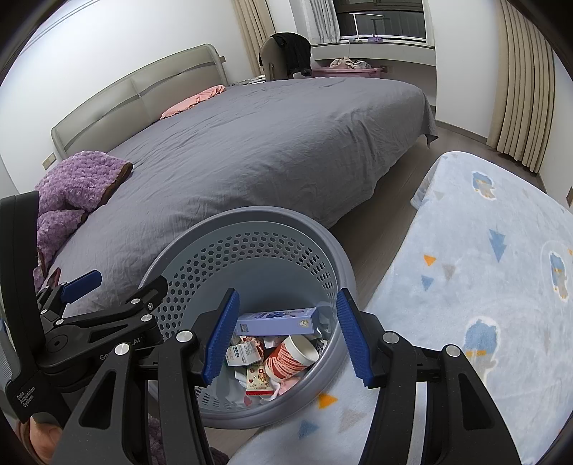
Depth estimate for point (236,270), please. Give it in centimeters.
~36.0 cm

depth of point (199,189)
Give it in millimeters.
~366 mm

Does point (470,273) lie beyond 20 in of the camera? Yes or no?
No

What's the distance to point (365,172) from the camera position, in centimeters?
~60.8 cm

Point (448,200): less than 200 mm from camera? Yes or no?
No

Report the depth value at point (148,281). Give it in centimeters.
~25.0 cm

